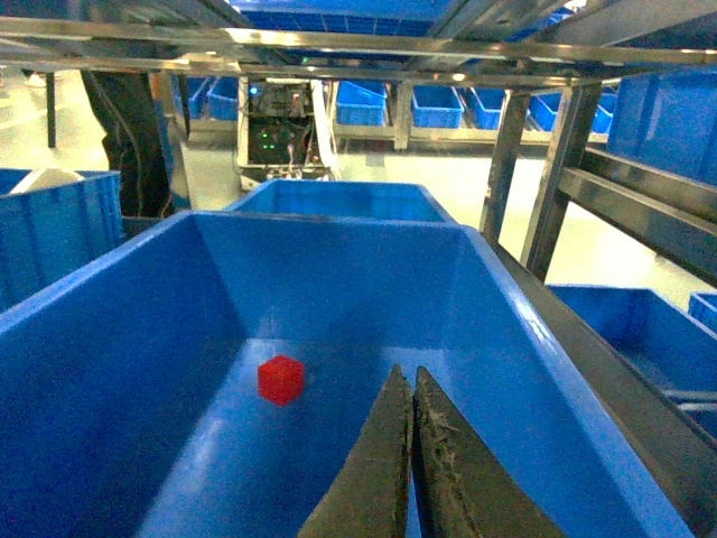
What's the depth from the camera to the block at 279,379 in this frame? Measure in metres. around 0.47m
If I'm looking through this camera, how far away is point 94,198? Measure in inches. around 34in
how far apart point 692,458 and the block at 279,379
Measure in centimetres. around 38cm
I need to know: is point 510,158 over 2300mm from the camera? no
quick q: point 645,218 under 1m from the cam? yes
